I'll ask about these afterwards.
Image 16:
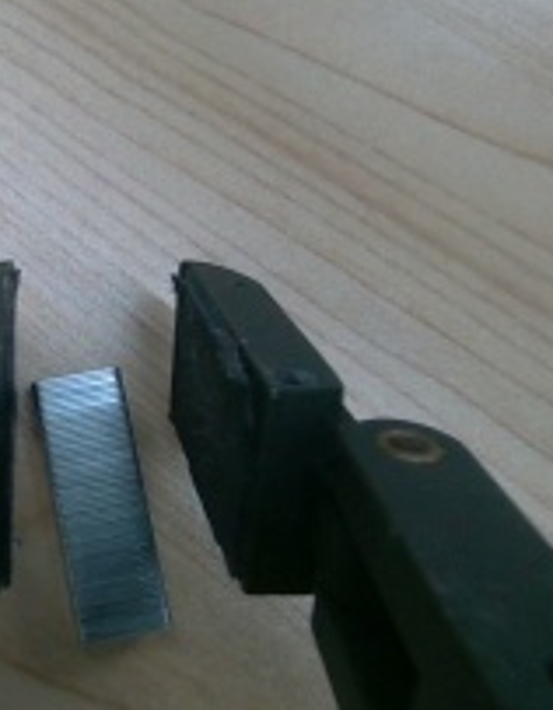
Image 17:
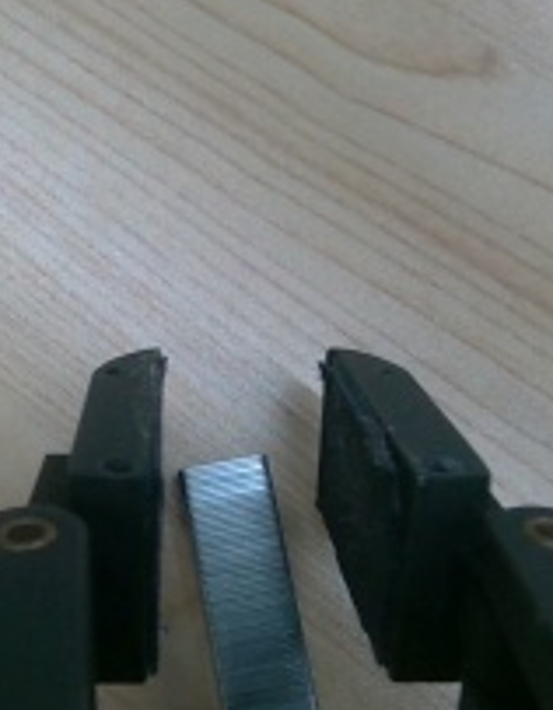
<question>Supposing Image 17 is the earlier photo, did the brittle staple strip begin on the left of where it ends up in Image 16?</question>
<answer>no</answer>
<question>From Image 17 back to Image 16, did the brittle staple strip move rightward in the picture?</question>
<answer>no</answer>
